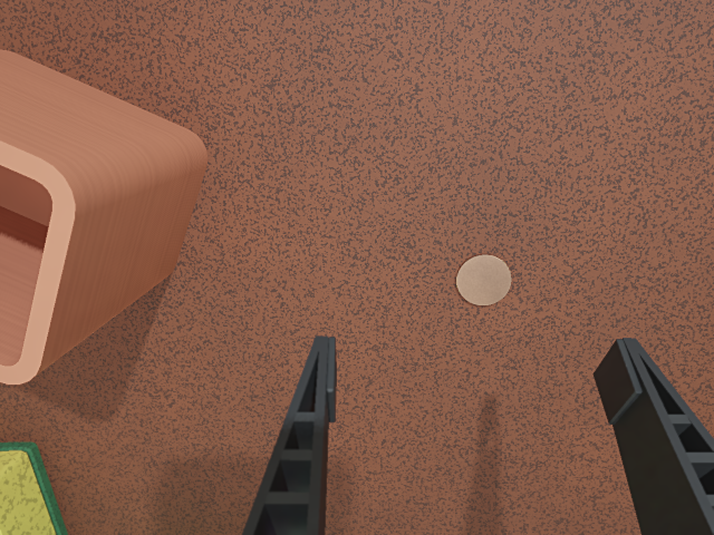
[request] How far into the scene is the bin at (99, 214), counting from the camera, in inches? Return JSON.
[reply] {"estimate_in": 5.6}
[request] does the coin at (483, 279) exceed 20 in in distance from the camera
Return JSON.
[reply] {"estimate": false}
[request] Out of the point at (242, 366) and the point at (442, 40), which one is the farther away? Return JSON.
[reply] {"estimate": "point at (242, 366)"}
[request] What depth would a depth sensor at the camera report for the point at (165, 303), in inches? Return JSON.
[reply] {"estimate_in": 9.1}
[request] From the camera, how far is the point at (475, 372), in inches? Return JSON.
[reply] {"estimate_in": 8.8}
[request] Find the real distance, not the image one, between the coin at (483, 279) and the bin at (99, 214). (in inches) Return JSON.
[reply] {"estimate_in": 5.3}
